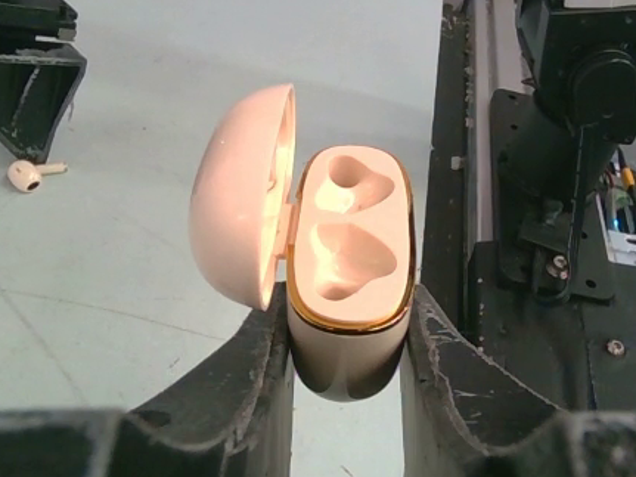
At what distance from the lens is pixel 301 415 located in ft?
0.973

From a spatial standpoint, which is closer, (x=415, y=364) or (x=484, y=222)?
(x=415, y=364)

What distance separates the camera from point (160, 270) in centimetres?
34.3

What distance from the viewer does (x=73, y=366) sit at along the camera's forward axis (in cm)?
29.9

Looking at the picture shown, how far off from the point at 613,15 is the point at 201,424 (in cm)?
30.4

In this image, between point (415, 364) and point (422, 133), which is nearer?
point (415, 364)

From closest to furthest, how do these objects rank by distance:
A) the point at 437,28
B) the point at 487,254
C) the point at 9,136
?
the point at 9,136, the point at 487,254, the point at 437,28

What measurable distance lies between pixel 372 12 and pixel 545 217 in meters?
0.283

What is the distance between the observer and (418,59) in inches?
20.70

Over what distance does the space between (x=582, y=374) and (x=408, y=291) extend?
25.9 centimetres

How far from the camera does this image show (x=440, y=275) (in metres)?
0.375

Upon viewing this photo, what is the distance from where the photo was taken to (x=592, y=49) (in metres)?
0.310

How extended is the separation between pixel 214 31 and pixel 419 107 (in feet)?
0.579

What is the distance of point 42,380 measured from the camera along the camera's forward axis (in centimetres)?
29.3

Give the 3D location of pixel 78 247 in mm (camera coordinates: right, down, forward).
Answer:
(-125, 4, 346)

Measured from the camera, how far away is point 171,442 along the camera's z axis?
4.3cm

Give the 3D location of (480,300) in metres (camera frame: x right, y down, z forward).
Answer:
(0.092, 0.035, 0.352)

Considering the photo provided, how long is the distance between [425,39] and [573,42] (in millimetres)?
256

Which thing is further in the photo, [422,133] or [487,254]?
[422,133]

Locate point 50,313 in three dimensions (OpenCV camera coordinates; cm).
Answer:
(-12.8, 3.6, 31.7)

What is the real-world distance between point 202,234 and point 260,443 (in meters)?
0.040

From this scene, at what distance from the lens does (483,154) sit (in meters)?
0.440

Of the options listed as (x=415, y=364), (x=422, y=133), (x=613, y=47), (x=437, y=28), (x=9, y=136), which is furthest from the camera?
(x=437, y=28)
